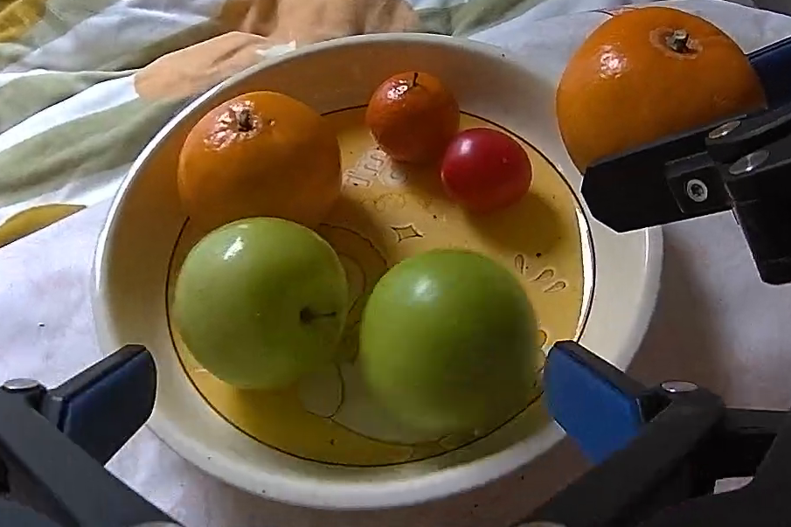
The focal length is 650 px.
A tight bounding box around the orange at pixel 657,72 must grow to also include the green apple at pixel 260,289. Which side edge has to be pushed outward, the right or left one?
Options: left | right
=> left
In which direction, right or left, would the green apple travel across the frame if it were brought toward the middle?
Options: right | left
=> right
